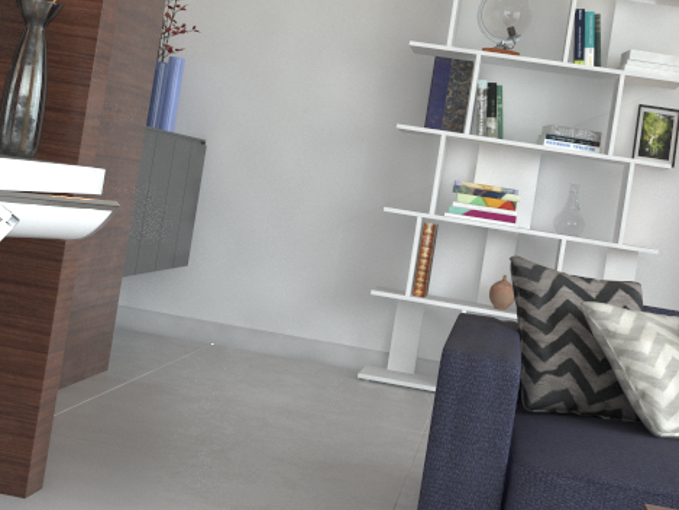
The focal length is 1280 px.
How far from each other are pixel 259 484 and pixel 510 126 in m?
2.74

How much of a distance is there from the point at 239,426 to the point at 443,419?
1476 mm

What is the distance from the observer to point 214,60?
584cm

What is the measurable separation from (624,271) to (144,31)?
7.87 feet

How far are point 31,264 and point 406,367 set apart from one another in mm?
3046

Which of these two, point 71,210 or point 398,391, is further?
point 398,391

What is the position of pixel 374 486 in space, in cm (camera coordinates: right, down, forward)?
(10, 64, 359)

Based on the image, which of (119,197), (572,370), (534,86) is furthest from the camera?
(534,86)

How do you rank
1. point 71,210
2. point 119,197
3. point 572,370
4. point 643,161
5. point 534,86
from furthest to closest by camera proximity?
1. point 534,86
2. point 643,161
3. point 119,197
4. point 572,370
5. point 71,210

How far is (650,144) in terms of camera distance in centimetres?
557

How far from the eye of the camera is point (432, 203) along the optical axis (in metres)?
5.42

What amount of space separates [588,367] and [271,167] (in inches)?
108

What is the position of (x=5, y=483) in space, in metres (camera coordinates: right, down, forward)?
(-0.76, 0.51, 2.92)

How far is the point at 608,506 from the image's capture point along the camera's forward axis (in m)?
2.66

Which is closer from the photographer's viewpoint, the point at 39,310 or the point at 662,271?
the point at 39,310

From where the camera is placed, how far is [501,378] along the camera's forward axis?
8.96ft

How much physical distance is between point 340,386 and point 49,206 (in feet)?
10.1

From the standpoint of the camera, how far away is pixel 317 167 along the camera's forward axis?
5.79 meters

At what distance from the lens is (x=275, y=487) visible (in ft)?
11.1

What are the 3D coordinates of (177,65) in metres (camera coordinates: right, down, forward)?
(-0.73, -0.85, 5.73)

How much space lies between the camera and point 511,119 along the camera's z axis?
5.67 m

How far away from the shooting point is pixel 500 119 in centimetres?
547

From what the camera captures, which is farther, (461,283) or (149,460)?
(461,283)
